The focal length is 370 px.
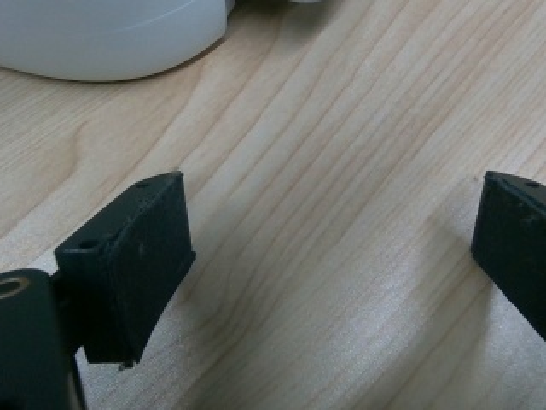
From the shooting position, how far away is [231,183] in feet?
0.368

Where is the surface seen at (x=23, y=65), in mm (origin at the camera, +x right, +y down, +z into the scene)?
(-82, -46, 129)

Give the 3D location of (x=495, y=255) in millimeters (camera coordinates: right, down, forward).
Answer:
(51, 12, 81)

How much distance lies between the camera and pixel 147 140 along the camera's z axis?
121 mm

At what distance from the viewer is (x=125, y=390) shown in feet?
0.299

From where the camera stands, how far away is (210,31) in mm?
126

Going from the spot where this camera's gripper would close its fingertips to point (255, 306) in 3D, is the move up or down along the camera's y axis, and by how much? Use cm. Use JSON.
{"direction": "down", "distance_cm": 3.1}

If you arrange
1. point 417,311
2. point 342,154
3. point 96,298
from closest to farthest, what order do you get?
1. point 96,298
2. point 417,311
3. point 342,154

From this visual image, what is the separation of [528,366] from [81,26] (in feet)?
0.489

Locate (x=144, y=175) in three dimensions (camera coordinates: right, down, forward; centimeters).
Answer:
(-3.9, -0.9, 11.6)

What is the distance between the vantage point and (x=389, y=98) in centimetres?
12.1

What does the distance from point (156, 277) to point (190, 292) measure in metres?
0.024

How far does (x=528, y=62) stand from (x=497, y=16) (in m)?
0.024

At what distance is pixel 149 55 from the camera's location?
0.395 ft

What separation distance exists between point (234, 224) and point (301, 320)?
0.106ft

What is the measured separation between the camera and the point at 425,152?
111mm

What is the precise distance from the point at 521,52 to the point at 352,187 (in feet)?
0.278

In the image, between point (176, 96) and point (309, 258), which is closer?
point (309, 258)

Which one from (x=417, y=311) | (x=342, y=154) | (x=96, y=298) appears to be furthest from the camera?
(x=342, y=154)

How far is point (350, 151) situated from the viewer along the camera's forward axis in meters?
0.114

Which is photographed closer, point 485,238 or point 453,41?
point 485,238

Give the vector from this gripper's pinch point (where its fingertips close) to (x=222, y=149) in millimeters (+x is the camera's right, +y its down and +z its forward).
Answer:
(-30, -13, 11)

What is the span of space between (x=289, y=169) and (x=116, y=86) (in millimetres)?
68

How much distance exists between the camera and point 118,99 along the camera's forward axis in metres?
0.128

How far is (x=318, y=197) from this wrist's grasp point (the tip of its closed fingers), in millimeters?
3

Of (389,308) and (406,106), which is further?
(406,106)

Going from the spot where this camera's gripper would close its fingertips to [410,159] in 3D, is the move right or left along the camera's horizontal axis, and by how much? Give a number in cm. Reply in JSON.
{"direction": "right", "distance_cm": 2.8}
